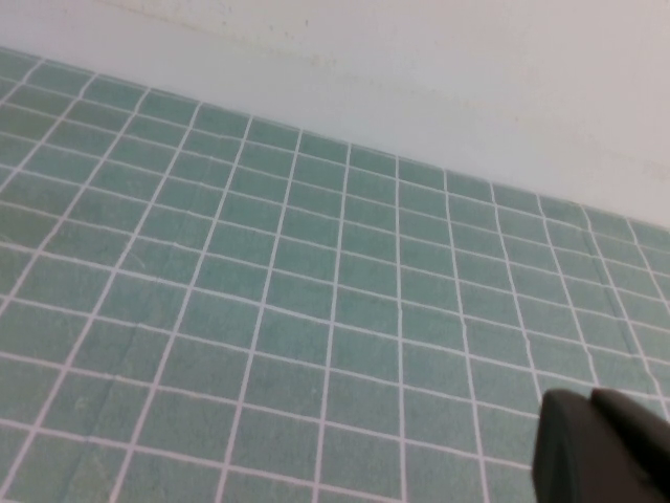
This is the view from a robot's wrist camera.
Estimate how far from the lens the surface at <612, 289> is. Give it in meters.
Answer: About 0.502 meters from the camera.
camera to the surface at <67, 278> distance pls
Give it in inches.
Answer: 14.3 inches.
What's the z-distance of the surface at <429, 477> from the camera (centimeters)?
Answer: Depth: 33.0 centimeters.
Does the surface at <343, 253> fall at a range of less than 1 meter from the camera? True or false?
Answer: true
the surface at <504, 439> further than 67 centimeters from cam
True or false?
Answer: false
